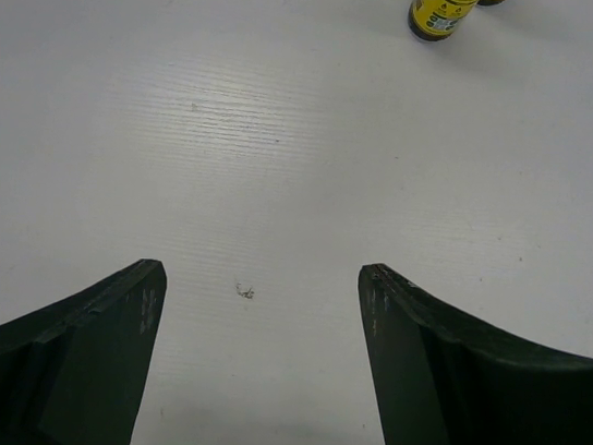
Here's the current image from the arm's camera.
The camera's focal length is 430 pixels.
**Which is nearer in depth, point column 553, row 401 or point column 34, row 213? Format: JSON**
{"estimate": "point column 553, row 401"}

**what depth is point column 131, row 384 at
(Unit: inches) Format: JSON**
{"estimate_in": 4.5}

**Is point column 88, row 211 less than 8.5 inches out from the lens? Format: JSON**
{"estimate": false}

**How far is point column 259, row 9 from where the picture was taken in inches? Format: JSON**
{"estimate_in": 14.3}

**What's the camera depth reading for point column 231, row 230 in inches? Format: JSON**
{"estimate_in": 13.7}

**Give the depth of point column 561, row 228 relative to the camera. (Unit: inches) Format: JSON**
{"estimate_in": 14.6}

